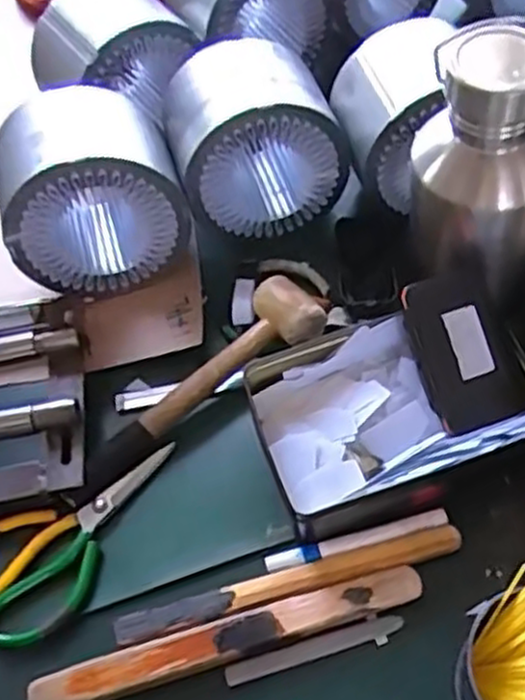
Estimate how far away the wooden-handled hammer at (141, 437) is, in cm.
63.7
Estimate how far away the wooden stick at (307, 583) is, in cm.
55.6
